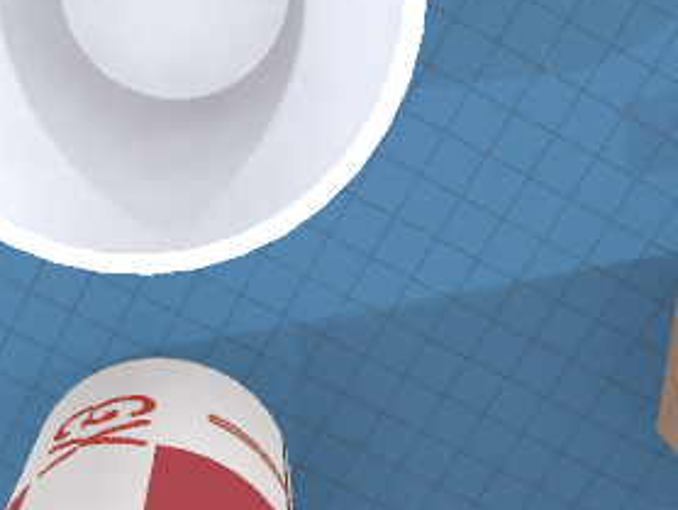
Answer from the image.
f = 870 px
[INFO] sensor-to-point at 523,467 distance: 24 cm
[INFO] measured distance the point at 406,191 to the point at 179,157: 7 cm
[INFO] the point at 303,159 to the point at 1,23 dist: 7 cm
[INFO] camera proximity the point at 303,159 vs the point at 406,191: The point at 303,159
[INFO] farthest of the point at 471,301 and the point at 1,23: The point at 471,301
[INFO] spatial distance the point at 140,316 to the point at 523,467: 11 cm
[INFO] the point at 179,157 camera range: 16 cm
